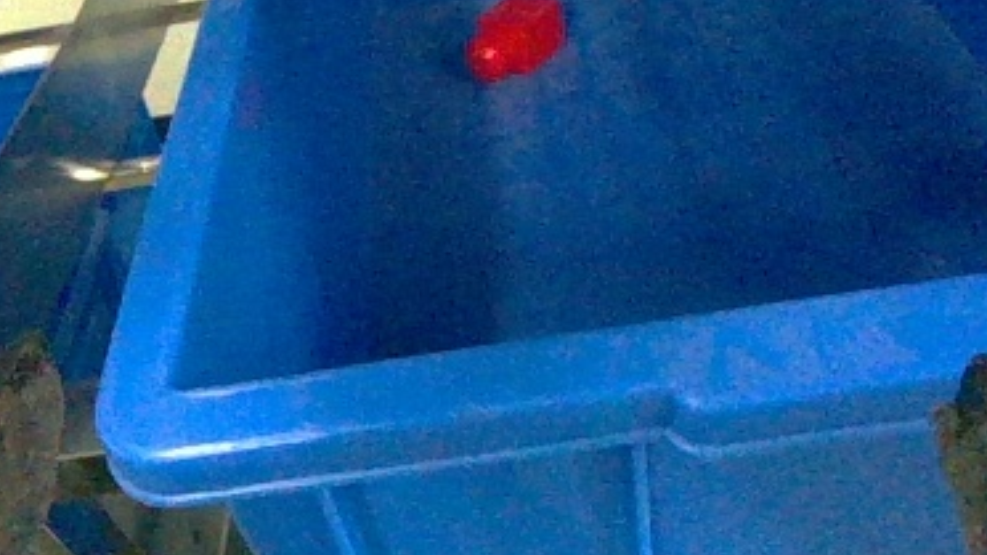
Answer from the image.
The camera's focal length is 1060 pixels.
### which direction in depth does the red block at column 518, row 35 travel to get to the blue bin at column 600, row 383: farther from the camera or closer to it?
closer

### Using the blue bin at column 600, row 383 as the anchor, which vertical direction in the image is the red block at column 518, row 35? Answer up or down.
up

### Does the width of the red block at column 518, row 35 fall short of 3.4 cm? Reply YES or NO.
NO

